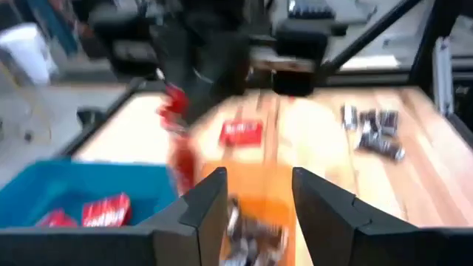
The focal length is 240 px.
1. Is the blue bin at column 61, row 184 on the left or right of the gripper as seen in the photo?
Left, no doubt.
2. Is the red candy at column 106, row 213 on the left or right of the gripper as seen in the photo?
Left, no doubt.
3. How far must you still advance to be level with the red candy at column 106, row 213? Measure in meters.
About 0.191 meters, forward only.
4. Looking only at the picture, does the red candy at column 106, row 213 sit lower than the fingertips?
Yes.
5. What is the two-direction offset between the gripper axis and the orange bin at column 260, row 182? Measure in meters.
You'd move 0.020 meters right and 0.124 meters down.
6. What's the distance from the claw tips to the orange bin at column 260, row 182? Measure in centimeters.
23.8 centimeters from the fingertips.
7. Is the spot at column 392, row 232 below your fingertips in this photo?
Yes.
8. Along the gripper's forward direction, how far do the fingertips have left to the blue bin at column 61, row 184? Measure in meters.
Looks like 0.257 meters.
